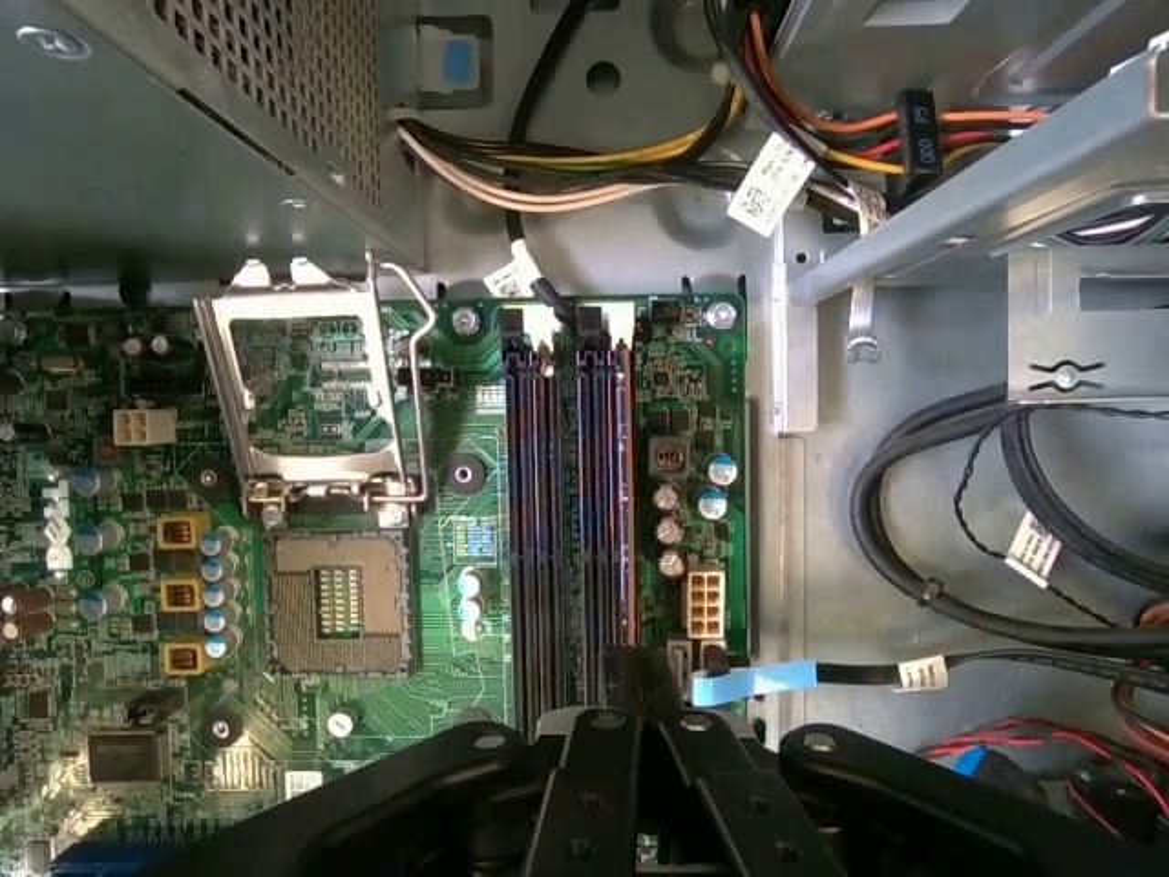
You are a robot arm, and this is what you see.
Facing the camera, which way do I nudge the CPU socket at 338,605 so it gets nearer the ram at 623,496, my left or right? left
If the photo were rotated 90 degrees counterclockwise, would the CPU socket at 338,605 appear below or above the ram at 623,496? below
